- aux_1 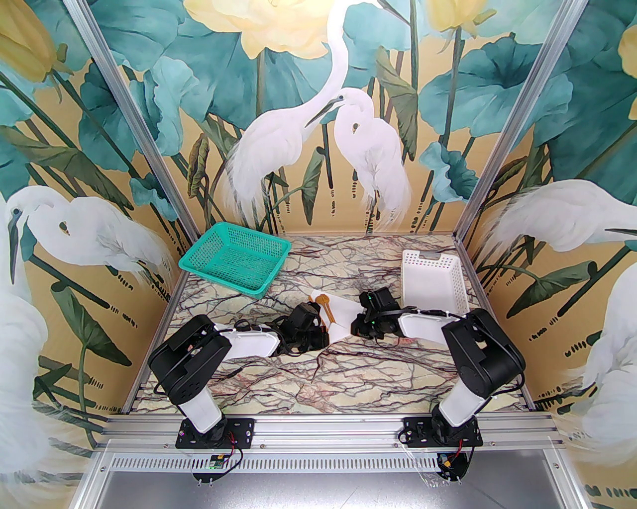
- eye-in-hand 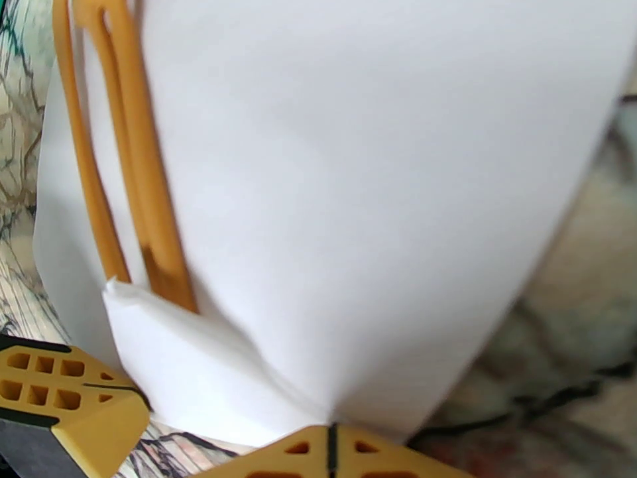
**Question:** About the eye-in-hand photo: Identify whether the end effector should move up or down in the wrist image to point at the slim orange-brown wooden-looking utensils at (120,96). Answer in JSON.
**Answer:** {"estimate": "up"}

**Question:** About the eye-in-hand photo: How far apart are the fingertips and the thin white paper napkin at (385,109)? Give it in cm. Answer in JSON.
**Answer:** {"estimate_cm": 6.4}

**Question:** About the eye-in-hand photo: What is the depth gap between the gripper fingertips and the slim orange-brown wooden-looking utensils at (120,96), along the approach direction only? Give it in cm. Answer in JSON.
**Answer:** {"estimate_cm": 6.0}

